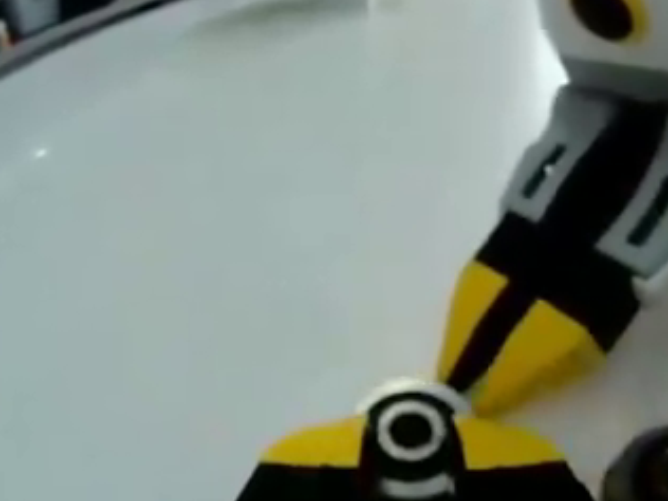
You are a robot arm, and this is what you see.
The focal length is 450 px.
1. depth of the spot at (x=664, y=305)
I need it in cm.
16.2cm
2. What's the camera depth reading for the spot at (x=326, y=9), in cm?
67.6cm
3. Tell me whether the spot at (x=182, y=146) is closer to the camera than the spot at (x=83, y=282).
no
